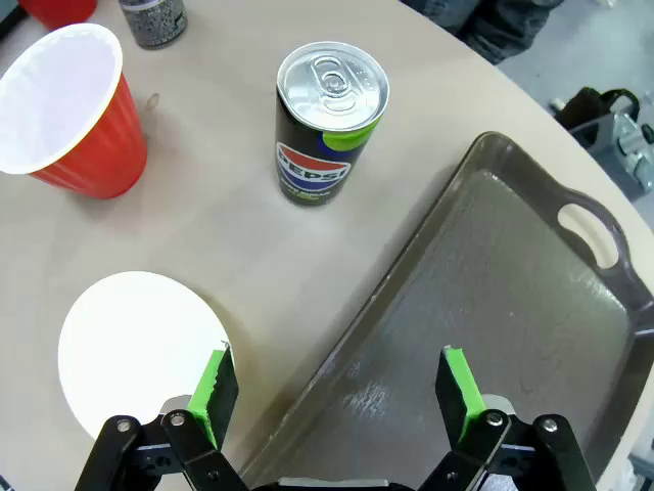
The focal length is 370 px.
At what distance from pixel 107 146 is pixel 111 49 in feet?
0.183

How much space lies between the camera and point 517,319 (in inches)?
10.50

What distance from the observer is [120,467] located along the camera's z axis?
0.070m

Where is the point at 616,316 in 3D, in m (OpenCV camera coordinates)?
(0.278, 0.061, 0.284)

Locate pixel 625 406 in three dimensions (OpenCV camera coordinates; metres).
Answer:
(0.284, 0.148, 0.255)

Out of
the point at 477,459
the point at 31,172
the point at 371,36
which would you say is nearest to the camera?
the point at 477,459

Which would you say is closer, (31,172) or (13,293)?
(31,172)

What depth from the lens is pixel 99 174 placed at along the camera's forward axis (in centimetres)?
19.5

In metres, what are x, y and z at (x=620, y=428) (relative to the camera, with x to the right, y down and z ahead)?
(0.274, 0.165, 0.247)

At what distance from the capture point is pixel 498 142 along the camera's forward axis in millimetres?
266

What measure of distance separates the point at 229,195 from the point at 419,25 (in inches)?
9.67

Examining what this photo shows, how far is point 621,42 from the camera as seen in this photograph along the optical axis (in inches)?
48.56

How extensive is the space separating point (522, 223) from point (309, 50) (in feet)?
0.728

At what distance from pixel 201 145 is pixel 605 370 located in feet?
1.334

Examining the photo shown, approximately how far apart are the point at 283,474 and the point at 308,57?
0.835 feet

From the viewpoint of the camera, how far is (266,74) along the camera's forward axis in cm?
27.6

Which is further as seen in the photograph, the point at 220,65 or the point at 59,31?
the point at 220,65

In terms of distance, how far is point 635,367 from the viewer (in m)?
0.269

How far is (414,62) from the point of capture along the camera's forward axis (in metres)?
0.297

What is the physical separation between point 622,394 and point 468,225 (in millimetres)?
240

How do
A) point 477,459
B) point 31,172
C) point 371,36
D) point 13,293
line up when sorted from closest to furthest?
point 477,459 < point 31,172 < point 13,293 < point 371,36

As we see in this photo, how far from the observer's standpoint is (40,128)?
14.4 cm

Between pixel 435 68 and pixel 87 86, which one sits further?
pixel 435 68
